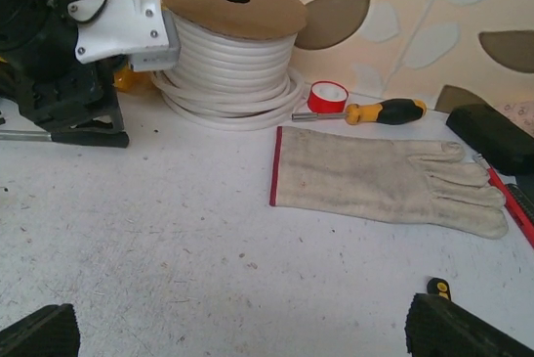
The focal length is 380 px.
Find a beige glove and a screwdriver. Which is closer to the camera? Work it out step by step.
Beige glove: pixel (390, 181), depth ≈ 39.5 cm
Screwdriver: pixel (392, 111), depth ≈ 48.7 cm
Comparison: 39.5 < 48.7
Closer: beige glove
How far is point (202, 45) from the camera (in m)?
0.410
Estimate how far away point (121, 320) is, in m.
0.288
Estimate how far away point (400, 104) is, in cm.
49.0
